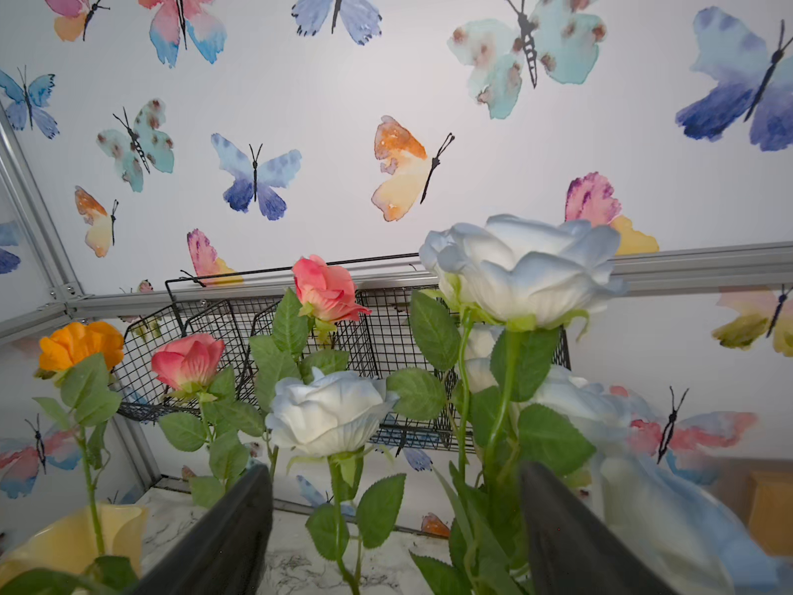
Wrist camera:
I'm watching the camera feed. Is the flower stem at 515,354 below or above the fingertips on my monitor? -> Above
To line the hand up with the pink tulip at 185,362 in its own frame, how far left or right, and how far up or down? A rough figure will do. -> 9in to the left, 5in down
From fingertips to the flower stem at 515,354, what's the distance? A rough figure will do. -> Approx. 4in
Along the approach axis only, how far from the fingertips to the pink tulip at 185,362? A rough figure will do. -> Approx. 9in
